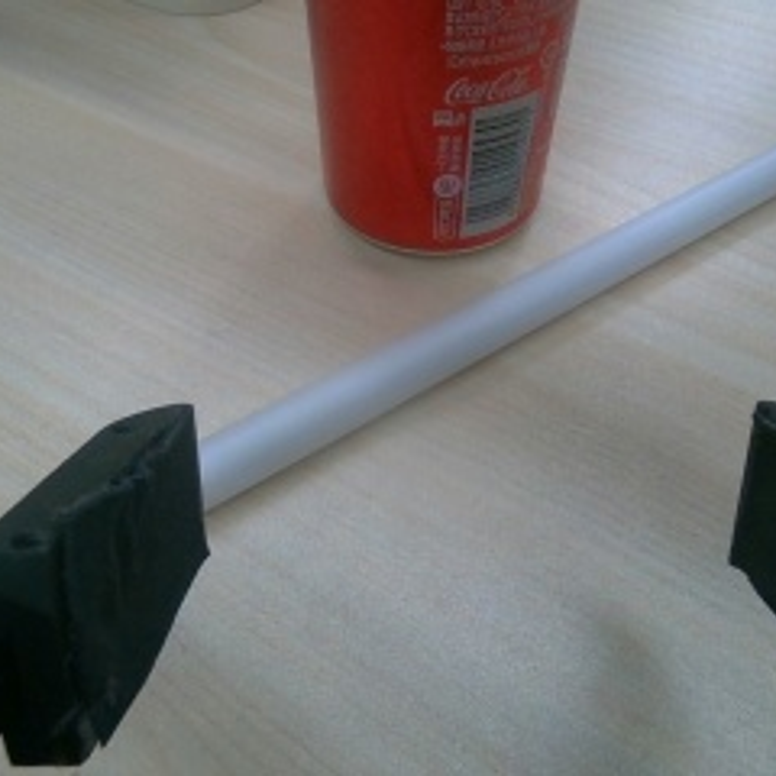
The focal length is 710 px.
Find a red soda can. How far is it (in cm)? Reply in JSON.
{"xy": [434, 69], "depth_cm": 13.3}
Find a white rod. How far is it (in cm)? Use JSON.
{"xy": [334, 405], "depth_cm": 14.5}
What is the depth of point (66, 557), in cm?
6.3
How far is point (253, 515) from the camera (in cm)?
13.5
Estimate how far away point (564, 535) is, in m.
0.13
